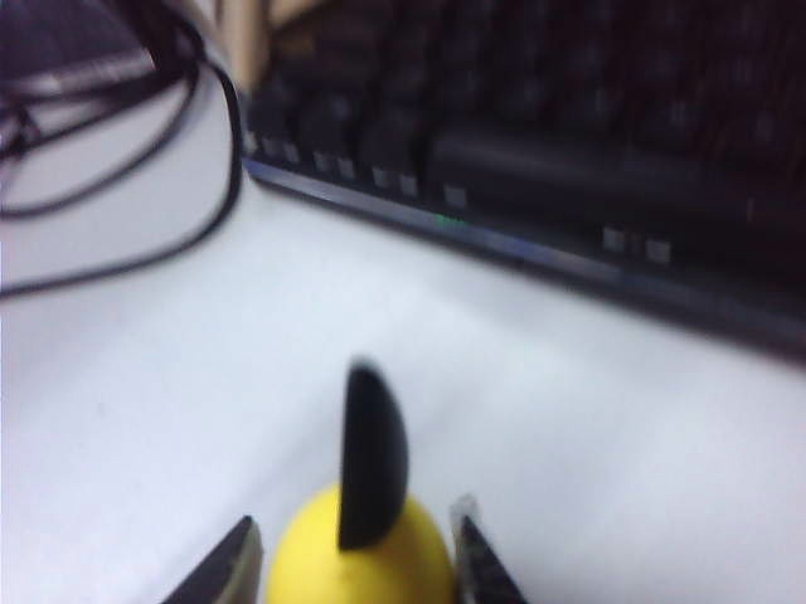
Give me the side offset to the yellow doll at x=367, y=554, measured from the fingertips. Right by 0.003 m
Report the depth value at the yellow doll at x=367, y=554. About 0.081 m
